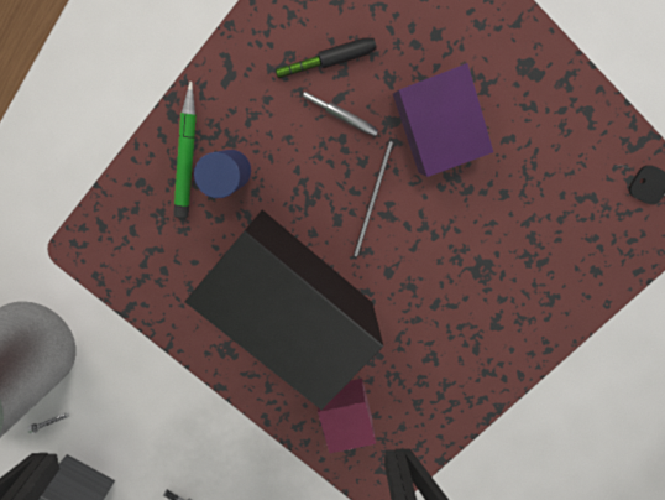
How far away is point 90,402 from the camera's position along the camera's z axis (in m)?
0.376

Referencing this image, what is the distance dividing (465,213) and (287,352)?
15.7cm

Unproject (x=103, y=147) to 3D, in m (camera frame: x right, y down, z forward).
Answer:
(-0.158, -0.070, 0.329)

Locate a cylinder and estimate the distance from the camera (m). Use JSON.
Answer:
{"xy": [221, 172], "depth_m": 0.289}

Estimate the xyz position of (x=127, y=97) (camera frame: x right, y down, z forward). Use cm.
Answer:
(-13.7, -10.3, 32.1)

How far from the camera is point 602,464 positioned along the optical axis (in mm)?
391

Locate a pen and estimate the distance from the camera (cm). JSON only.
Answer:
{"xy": [184, 156], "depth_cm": 32.1}

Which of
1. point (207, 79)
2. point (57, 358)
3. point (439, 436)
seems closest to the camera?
point (207, 79)

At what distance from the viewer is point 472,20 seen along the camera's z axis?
12.28 inches

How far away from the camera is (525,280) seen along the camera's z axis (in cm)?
35.4

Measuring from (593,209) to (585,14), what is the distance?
127mm

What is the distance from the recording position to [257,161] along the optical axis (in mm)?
332

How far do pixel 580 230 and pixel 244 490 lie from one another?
12.83 inches

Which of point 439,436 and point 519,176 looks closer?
point 519,176

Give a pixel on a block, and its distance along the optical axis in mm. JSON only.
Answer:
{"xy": [443, 121], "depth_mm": 297}

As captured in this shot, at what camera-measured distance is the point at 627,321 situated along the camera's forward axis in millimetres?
362

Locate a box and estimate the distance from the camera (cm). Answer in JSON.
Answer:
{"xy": [289, 311], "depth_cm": 27.8}

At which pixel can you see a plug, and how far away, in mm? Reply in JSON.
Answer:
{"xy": [344, 115], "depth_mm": 318}

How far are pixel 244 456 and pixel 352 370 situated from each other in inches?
6.32

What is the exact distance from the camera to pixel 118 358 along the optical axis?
367 millimetres

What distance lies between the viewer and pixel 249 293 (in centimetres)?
27.5

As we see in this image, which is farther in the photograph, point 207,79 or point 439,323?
point 439,323
